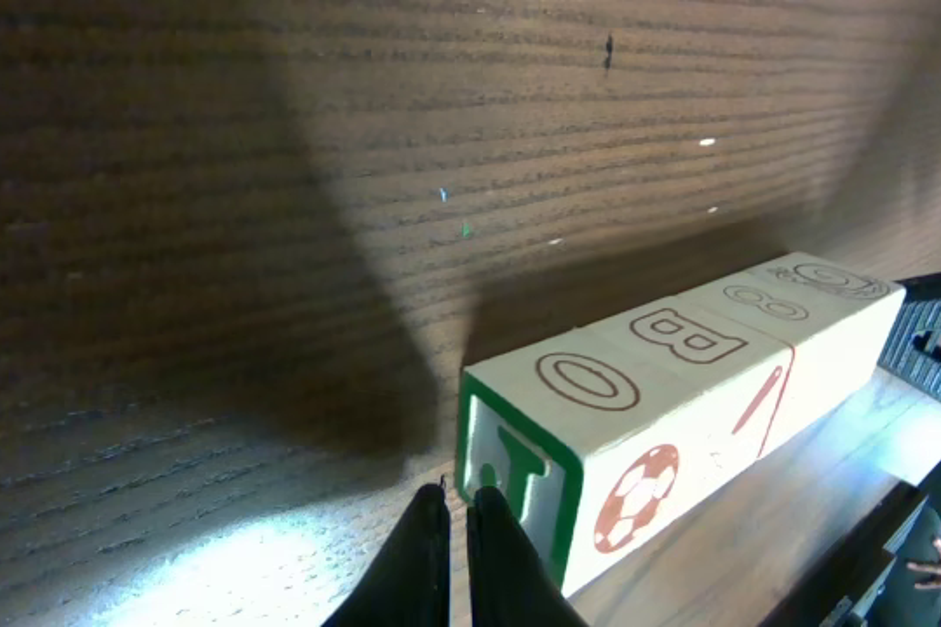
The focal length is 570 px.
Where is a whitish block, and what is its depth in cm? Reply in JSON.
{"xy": [825, 307], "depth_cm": 12.6}
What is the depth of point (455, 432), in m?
0.10
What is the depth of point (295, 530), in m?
0.09
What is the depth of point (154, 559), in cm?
7.7
